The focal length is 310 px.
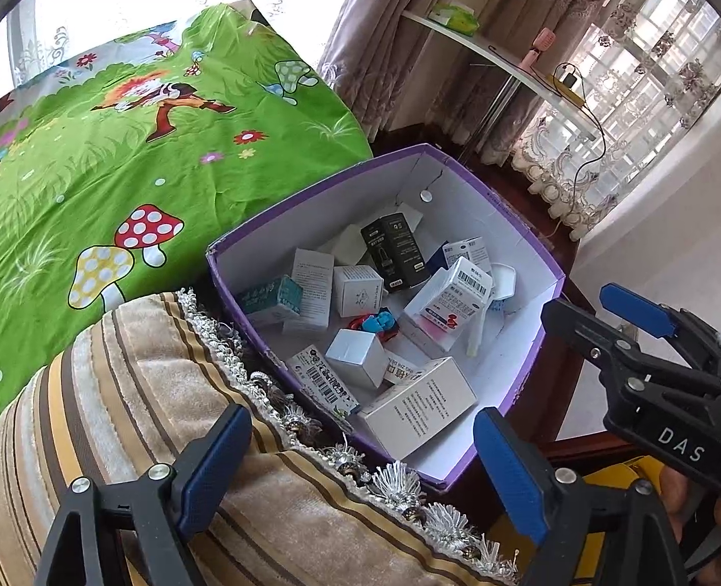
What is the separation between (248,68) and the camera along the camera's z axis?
0.334m

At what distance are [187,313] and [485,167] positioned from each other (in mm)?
1770

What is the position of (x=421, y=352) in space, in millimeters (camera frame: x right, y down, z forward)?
(69, 67, 344)

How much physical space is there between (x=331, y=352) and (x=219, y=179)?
0.192 m

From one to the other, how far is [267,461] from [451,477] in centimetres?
13.9

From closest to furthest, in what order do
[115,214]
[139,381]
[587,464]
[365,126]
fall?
[139,381], [115,214], [587,464], [365,126]

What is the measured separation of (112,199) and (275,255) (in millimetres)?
177

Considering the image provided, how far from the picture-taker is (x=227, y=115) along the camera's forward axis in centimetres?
30.9

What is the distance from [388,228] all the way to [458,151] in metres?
1.446

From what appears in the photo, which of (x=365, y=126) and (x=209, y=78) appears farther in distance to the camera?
(x=365, y=126)

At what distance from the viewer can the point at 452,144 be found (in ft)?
5.009

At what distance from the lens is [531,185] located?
1.437 meters

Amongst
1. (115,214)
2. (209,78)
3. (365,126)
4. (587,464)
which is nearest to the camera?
(115,214)

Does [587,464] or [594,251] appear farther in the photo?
[594,251]

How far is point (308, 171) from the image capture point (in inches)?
11.24

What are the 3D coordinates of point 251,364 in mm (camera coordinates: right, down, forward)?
(-70, 45, 189)

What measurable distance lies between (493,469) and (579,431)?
1019 mm

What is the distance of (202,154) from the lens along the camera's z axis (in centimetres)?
26.5

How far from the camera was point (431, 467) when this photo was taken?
22.1 centimetres

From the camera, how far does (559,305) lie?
12.6 centimetres

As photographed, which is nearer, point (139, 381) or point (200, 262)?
point (139, 381)

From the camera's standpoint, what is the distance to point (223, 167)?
0.864ft

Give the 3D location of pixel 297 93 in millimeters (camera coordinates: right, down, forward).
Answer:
(-79, -258, 339)
